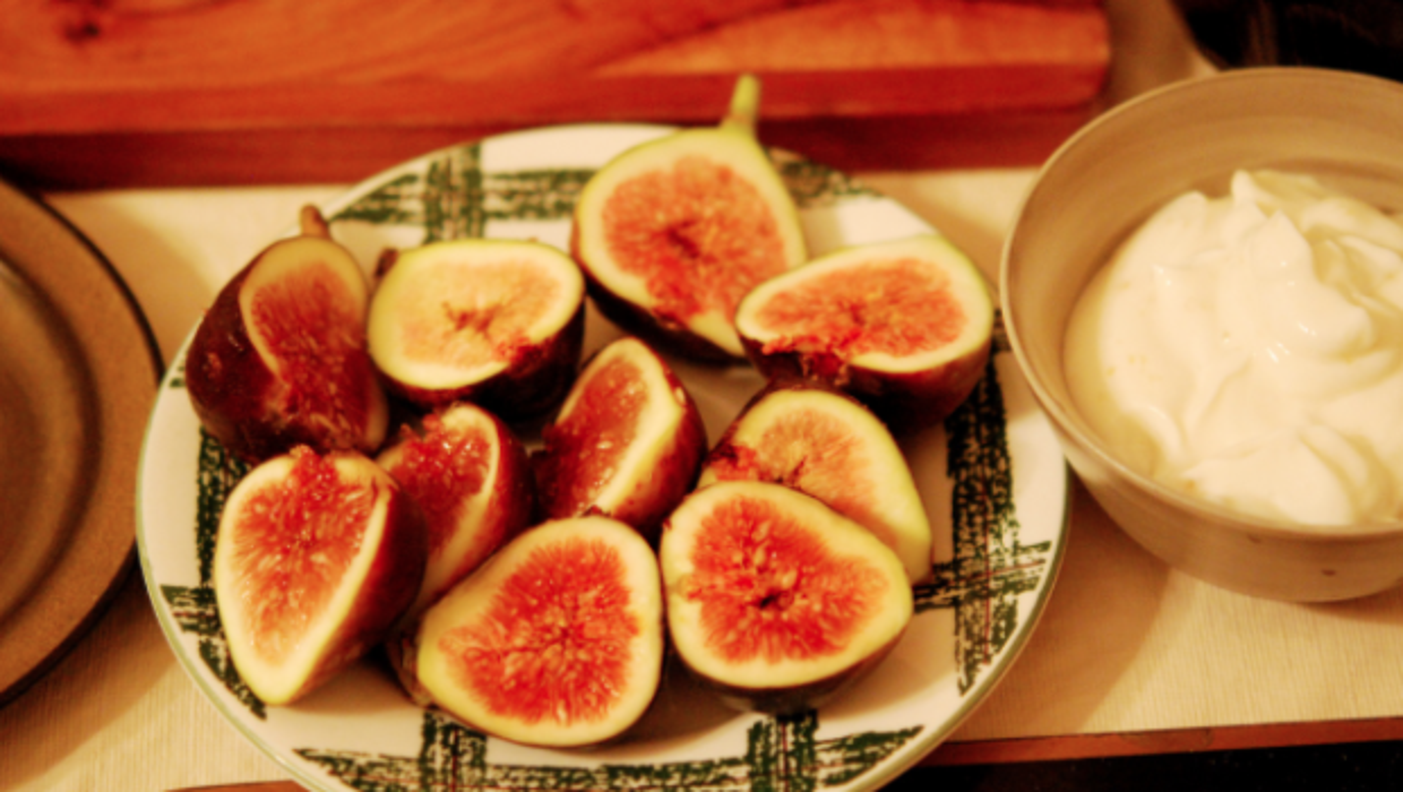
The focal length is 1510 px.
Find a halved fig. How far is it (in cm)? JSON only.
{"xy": [686, 231], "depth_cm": 31.8}
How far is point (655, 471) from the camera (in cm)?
27.5
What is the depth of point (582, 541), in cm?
26.9
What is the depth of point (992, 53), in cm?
33.7
